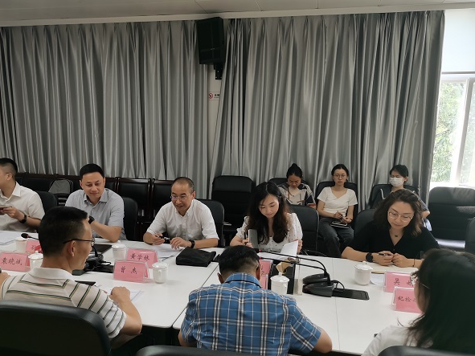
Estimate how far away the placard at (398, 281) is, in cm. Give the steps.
Opposite edges: (383, 282), (412, 282)
True size ≈ 15.2 cm
Size in pixels = 412 - 383 = 29 px
Focal length ≈ 470 px
Distance = focal length * true size / size in pixels = 470 * 15.2 / 29 = 246.3 cm
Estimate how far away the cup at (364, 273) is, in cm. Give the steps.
Opposite edges: (365, 262), (365, 285)
True size ≈ 12.7 cm
Size in pixels = 285 - 262 = 23 px
Distance = focal length * true size / size in pixels = 470 * 12.7 / 23 = 259.5 cm
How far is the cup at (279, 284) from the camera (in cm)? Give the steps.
Opposite edges: (280, 273), (280, 294)
True size ≈ 10.3 cm
Size in pixels = 294 - 273 = 21 px
Distance = focal length * true size / size in pixels = 470 * 10.3 / 21 = 230.5 cm
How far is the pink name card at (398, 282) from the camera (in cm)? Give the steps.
Opposite edges: (383, 282), (412, 282)
True size ≈ 15.2 cm
Size in pixels = 412 - 383 = 29 px
Distance = focal length * true size / size in pixels = 470 * 15.2 / 29 = 246.3 cm
